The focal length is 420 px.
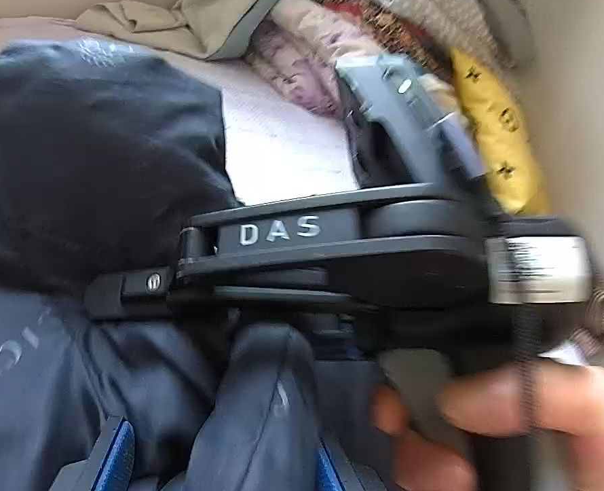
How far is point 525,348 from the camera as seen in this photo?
0.107 m

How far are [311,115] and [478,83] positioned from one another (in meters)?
0.326

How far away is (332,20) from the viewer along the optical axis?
26.49 inches

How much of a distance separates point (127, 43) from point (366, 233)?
765mm

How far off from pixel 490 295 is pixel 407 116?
0.067 m

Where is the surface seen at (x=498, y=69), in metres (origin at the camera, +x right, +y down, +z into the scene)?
(0.455, -0.407, 0.811)

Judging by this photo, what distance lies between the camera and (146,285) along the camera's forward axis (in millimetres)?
145

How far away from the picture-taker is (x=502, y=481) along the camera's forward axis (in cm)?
11.1

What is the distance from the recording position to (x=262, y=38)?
77.8cm

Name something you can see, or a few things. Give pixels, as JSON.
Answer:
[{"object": "black padded jacket", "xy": [64, 241]}]

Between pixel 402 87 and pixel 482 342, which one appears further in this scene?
pixel 402 87

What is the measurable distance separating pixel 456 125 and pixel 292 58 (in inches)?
26.92

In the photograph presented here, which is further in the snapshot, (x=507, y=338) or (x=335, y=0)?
(x=335, y=0)

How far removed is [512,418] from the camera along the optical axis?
0.108m

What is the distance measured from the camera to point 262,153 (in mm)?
537

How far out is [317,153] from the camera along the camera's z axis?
2.012 ft

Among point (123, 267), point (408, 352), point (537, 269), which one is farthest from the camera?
point (123, 267)

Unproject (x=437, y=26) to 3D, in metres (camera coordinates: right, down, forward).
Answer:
(0.272, -0.418, 0.686)
